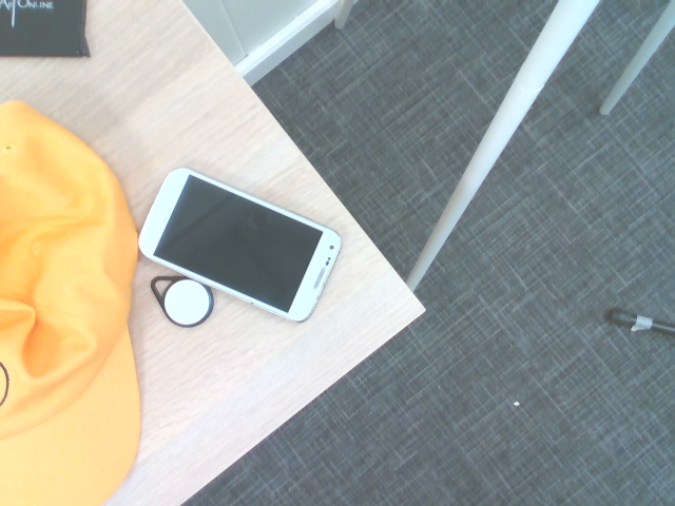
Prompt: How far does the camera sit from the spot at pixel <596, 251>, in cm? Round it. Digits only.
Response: 99

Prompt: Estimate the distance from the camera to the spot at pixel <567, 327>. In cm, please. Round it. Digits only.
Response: 98

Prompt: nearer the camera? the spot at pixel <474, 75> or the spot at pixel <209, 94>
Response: spot at pixel <209, 94>

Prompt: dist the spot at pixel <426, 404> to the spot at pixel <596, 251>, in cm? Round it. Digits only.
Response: 35

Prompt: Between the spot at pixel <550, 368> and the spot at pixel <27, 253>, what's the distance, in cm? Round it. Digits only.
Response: 81

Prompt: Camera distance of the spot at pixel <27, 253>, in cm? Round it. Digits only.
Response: 37

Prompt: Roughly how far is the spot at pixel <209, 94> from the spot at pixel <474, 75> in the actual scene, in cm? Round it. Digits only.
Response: 70

